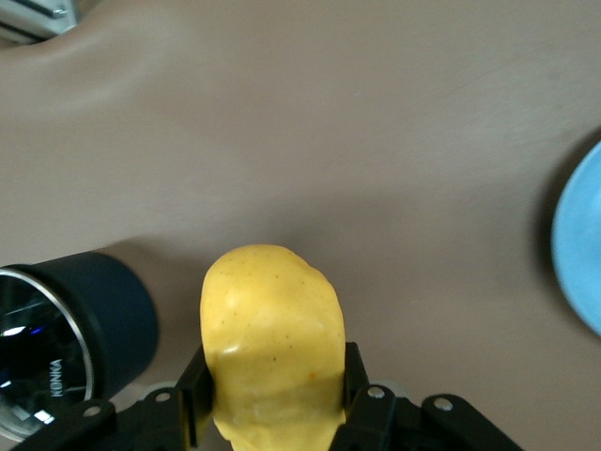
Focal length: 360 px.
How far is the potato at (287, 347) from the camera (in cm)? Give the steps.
Actual span ≈ 5.4 cm
Edges: (203, 347), (345, 347)
Span in the image = 345 - 203 = 142 px
Depth = focal length × actual span / span in the image = 360 × 5.4 / 142 = 13.7 cm
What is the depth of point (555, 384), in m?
0.30
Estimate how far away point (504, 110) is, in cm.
28.3
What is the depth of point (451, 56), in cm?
28.7
